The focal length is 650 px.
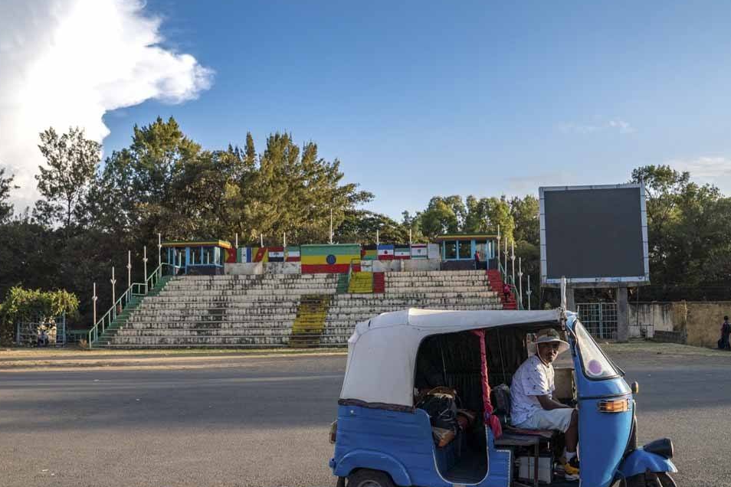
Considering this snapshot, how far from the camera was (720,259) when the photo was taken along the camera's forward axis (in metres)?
34.2

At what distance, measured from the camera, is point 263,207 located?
49.1m

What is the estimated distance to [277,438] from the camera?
870 centimetres

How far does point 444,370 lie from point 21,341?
31432mm

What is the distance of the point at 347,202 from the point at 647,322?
3891cm

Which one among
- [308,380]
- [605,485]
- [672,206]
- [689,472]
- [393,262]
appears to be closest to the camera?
[605,485]

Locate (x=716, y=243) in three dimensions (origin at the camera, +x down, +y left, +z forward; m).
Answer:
(-0.01, -20.88, 38.99)

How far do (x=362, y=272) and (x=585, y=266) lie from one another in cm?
1458

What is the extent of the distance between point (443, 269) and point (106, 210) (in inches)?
1088

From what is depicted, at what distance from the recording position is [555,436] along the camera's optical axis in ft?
17.6

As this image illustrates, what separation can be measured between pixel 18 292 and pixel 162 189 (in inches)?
766

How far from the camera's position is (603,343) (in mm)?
27659

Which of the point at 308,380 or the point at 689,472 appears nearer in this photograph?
the point at 689,472

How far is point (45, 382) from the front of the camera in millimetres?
16058

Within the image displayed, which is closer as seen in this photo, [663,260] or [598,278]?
[598,278]

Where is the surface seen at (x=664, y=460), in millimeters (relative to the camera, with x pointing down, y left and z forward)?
(1719, -2366, 5137)

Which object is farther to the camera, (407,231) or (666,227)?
(407,231)

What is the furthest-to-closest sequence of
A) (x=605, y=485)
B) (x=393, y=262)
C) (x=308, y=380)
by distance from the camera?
(x=393, y=262), (x=308, y=380), (x=605, y=485)

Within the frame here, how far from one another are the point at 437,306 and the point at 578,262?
6.51m

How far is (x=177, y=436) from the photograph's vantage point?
896 cm

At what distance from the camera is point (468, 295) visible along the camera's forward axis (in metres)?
32.8

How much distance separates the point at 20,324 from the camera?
3256 cm

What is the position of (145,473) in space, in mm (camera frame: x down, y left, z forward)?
(2491, 2375, 6991)
